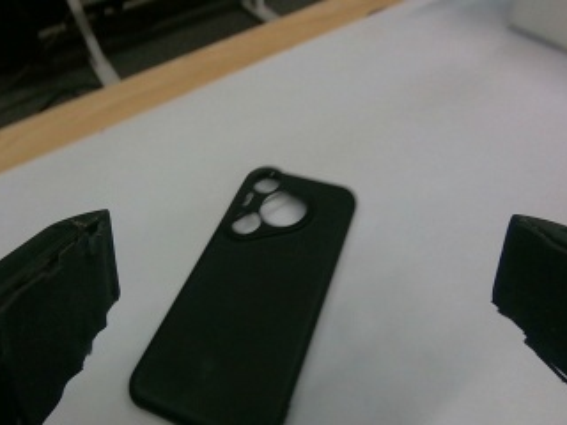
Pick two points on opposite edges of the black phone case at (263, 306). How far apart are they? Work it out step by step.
True size ≈ 7.5 cm
Endpoints: (187, 281), (316, 324)
Apparent size = √((316 − 187)² + (324 − 281)²) = 136 px
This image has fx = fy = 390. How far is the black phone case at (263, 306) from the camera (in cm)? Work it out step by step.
Depth = focal length × true size / apparent size = 390 × 7.5 / 136 = 21.5 cm
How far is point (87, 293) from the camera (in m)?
0.075
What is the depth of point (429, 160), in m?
0.277
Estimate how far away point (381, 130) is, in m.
0.301
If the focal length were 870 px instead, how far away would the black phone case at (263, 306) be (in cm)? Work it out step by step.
Depth = focal length × true size / apparent size = 870 × 7.5 / 136 = 48.0 cm
